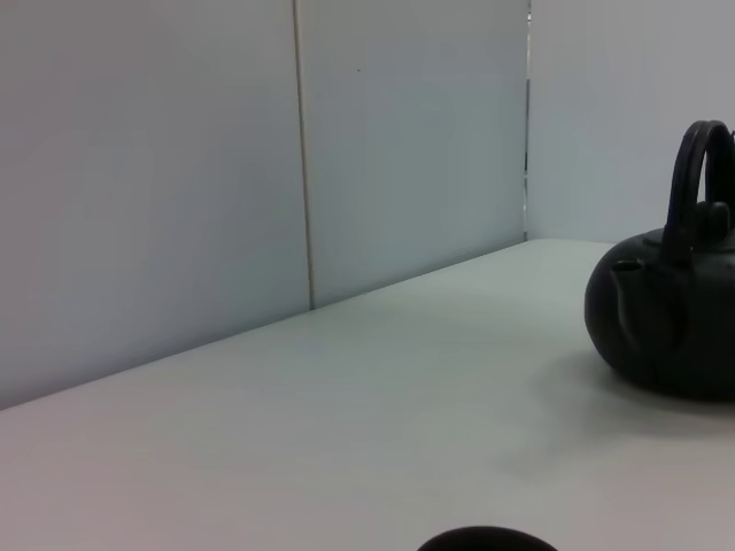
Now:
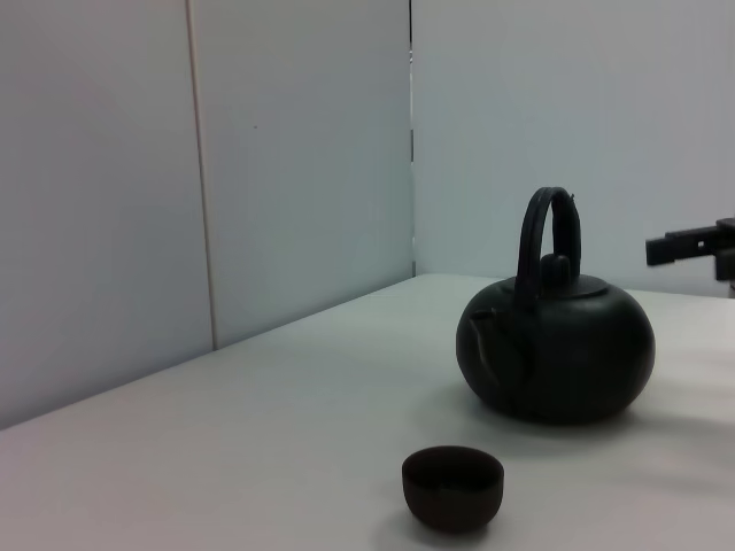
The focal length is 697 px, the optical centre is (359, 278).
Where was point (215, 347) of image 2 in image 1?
[312, 306]
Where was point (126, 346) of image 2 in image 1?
[223, 300]
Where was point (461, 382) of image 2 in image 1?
[589, 350]
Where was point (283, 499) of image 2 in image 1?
[385, 468]
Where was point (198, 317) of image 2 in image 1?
[296, 274]
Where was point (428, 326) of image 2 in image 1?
[545, 292]
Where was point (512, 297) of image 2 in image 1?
[659, 250]
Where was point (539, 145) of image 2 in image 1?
[676, 93]
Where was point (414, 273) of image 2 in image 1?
[525, 239]
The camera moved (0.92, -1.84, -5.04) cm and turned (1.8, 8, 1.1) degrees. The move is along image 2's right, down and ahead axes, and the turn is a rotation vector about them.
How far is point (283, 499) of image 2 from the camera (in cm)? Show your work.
In image 1: (385, 468)
Lens distortion: small
Without the rotation = (385, 468) rotated by (-1.8, -8, -1.1) degrees = (291, 493)
Disparity in x = 291 - 283 = 8 px, too small to triangulate
Estimated depth ≈ 39.2 cm
